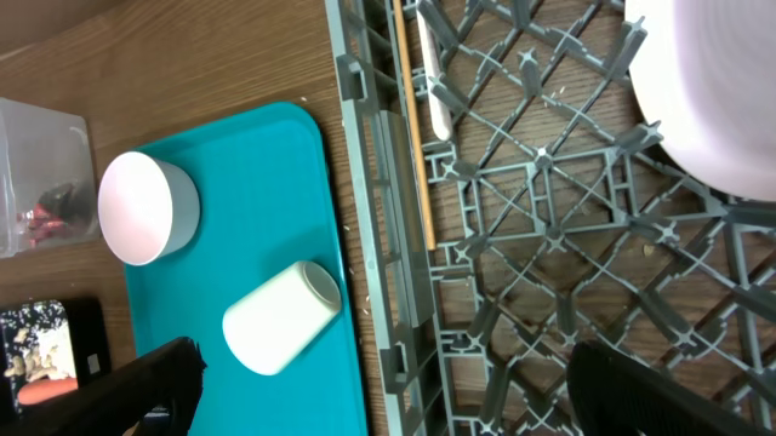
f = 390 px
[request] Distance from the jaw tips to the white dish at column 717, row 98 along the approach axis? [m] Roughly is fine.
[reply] The white dish at column 717, row 98 is 0.14 meters ahead.
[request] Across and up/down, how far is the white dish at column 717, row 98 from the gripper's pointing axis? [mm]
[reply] Shift 174 millimeters right and 42 millimeters up.
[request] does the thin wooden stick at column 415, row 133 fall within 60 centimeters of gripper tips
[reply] yep
